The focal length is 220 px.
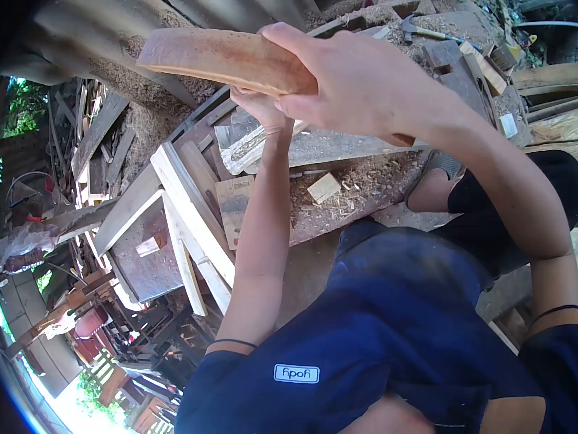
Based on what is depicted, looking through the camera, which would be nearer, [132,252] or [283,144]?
[283,144]

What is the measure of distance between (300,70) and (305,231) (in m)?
0.518

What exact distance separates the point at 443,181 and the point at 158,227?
0.960m

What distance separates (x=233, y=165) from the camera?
46.5cm

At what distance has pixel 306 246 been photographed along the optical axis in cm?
131.9

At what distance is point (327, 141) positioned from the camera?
16.58 inches

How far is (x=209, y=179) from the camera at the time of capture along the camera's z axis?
616 mm

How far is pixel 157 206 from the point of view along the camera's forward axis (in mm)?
752

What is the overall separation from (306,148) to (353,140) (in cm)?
9.7

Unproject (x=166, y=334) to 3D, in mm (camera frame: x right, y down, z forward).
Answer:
(-983, 904, 1370)

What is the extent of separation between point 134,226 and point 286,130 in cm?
92.2

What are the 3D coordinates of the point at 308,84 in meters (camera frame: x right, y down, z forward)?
(0.013, -0.104, 0.151)

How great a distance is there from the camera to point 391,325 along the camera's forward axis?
0.535 ft

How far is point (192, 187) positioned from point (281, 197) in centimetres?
41.6

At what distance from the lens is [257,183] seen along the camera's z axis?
293 millimetres

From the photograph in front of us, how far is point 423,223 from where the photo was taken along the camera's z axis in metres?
1.107

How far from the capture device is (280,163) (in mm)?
287

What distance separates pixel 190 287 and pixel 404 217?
1.141 m

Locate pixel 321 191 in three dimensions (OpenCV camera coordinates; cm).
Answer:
(8.4, -6.6, 57.1)
